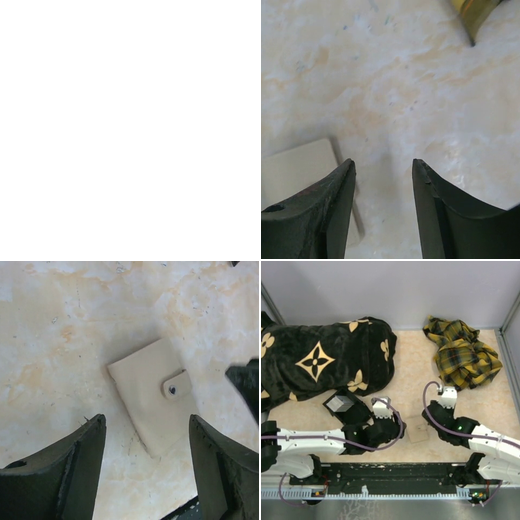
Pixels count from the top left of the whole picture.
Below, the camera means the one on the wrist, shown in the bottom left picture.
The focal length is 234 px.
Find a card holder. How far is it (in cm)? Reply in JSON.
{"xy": [152, 396], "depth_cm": 23.7}
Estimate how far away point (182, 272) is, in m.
0.28
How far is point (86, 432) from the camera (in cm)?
11.0
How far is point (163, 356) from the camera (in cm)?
24.3
